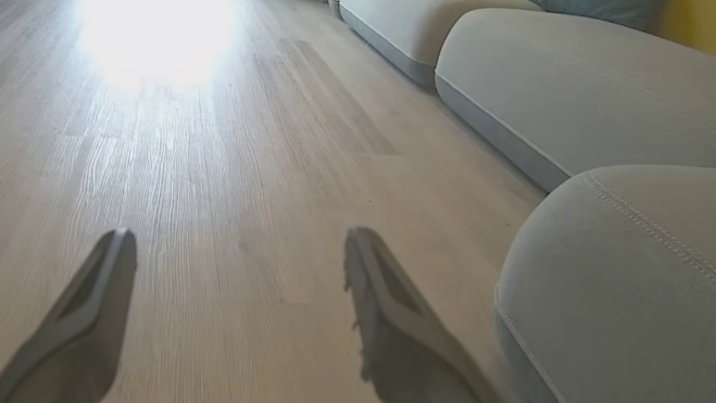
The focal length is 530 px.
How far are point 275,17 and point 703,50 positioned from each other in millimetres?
1740

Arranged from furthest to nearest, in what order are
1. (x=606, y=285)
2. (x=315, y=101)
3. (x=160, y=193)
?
(x=315, y=101), (x=160, y=193), (x=606, y=285)

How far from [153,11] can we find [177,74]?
2.881 feet

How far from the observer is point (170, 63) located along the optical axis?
172.0cm

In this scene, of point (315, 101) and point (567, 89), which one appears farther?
point (315, 101)

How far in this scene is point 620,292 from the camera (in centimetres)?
60.2

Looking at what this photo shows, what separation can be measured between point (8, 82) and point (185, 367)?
114.9cm

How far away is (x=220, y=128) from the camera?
134.8cm

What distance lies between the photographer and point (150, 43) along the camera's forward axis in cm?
187.8

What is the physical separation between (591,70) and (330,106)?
70.9 centimetres

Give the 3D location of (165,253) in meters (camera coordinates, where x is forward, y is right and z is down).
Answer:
(0.877, -0.330, 0.091)

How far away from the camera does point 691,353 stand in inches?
20.69

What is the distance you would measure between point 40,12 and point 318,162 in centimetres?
156.6

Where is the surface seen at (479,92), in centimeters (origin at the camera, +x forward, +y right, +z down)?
(157.5, 33.3, -30.9)

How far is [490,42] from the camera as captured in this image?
154.9 cm

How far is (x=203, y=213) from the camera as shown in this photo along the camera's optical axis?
39.65 inches

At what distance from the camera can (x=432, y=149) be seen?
4.942 ft

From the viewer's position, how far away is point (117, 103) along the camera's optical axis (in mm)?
1357

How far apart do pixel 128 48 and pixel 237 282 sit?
131.6 centimetres

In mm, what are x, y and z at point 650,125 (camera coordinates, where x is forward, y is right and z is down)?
(1089, 534, -144)

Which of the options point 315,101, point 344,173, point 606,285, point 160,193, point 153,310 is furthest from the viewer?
point 315,101

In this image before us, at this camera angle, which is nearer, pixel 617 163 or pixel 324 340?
pixel 324 340

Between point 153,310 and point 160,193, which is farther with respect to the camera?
point 160,193
